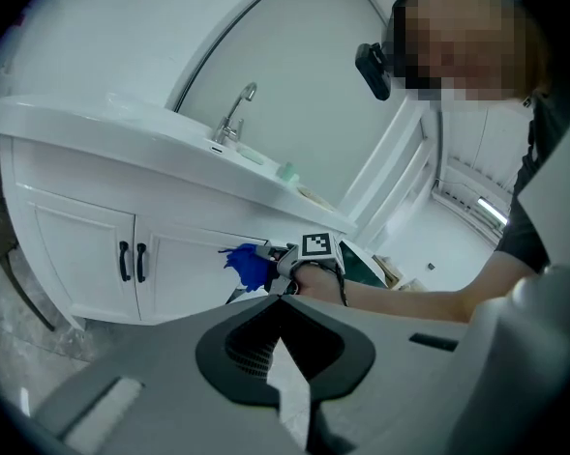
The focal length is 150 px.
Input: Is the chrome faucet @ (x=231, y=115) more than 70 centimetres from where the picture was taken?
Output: no
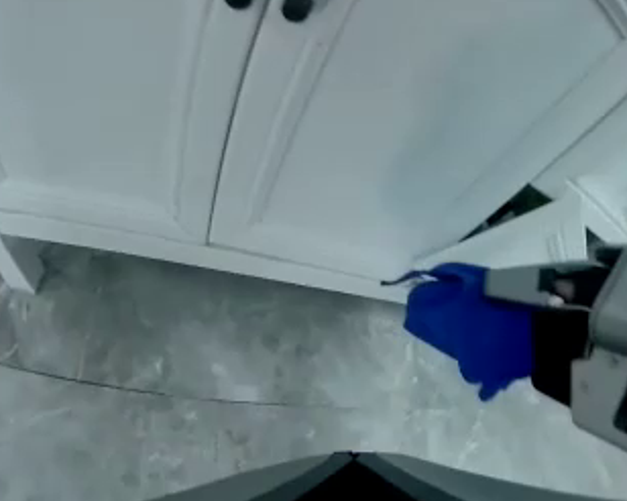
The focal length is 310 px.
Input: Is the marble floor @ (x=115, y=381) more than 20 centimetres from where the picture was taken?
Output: yes
